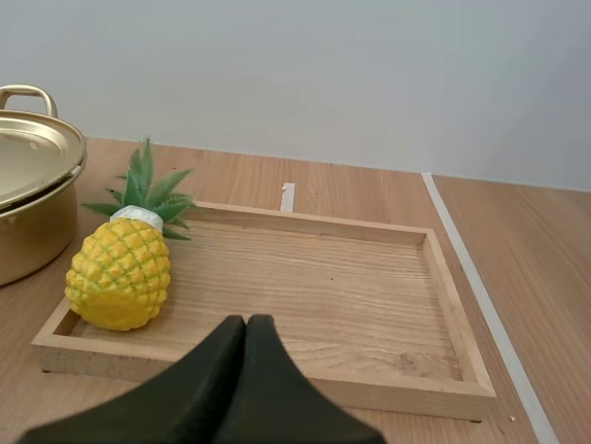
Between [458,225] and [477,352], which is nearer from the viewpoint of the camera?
[477,352]

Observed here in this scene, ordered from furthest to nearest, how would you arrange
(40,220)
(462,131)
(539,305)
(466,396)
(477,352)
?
(462,131)
(539,305)
(40,220)
(477,352)
(466,396)

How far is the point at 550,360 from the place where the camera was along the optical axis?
275 millimetres

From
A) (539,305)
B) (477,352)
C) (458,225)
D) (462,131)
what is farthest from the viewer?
(462,131)

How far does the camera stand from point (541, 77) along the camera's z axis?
418 mm

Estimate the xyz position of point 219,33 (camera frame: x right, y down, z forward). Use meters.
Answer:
(-0.078, -0.194, 0.409)

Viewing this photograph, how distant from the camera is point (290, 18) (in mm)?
397

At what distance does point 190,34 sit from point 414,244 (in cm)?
30.8

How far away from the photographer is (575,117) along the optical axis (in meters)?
0.44

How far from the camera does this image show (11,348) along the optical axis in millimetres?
243

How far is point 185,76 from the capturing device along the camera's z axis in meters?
0.44

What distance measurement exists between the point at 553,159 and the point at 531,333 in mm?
269

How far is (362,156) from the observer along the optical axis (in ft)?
1.58

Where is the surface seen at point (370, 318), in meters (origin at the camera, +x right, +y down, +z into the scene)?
(0.052, 0.068, 0.280)

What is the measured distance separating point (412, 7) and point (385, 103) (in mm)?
96

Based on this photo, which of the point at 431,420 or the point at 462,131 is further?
the point at 462,131

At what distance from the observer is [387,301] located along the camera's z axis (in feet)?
0.97

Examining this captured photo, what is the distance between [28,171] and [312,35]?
11.30 inches

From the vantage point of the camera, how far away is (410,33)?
400 millimetres

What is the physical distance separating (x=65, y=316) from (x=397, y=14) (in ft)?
1.26

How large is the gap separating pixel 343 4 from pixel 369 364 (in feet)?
1.09

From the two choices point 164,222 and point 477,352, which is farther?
point 164,222

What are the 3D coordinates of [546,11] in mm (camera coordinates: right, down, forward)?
(241, -203, 383)
